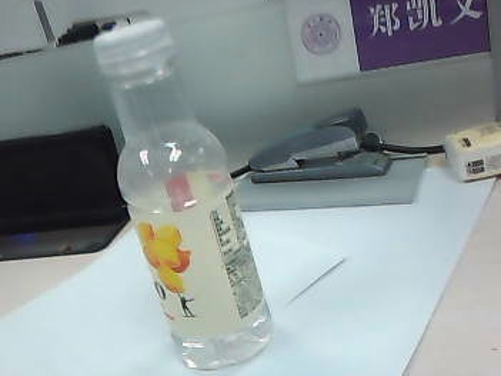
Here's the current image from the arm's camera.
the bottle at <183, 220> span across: 5.9 cm
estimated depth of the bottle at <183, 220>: 35.3 cm
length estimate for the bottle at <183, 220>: 20.2 cm
